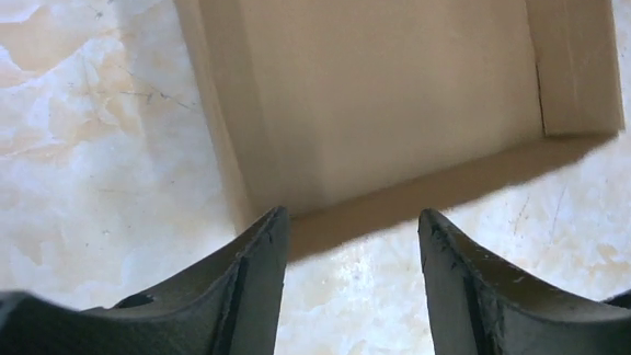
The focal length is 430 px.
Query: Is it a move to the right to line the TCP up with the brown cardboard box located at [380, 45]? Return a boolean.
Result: true
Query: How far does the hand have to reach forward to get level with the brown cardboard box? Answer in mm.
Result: 161 millimetres
